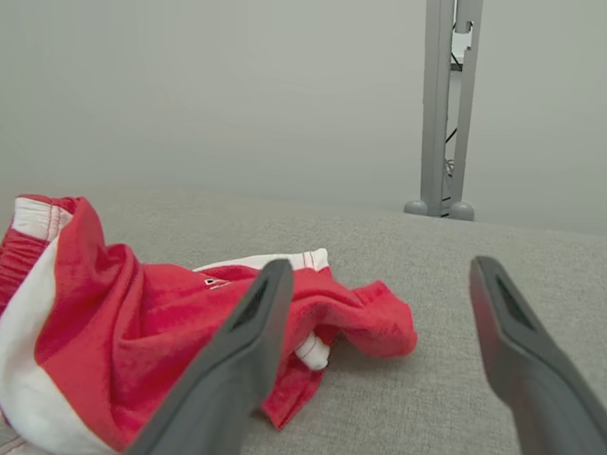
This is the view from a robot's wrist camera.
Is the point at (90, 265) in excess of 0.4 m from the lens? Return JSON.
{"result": false}
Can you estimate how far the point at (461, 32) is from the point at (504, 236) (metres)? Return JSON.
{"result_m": 0.333}
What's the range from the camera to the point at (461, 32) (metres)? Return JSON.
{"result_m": 0.554}
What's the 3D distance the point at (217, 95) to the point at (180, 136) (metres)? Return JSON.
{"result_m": 0.115}
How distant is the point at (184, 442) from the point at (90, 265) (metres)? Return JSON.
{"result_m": 0.173}
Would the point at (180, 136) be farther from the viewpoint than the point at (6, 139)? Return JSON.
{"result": false}
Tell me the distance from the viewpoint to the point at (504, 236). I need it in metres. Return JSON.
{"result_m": 0.355}
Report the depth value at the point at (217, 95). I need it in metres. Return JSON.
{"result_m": 0.733}
